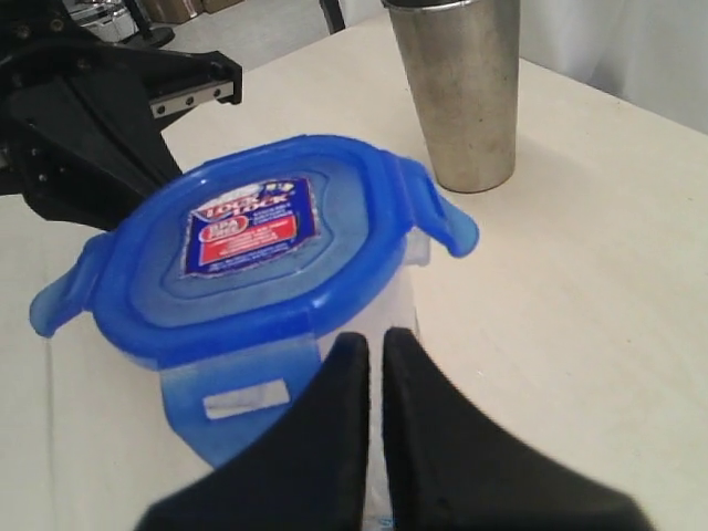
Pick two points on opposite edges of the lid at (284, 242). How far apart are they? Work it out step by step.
True span ≈ 12.4 cm
Opposite edges: (31, 313), (443, 199)
Span in pixels = sqrt((443 - 31)^2 + (313 - 199)^2) = 427 px
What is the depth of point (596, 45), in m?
0.47
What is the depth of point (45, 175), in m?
0.20
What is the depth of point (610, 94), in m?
0.47
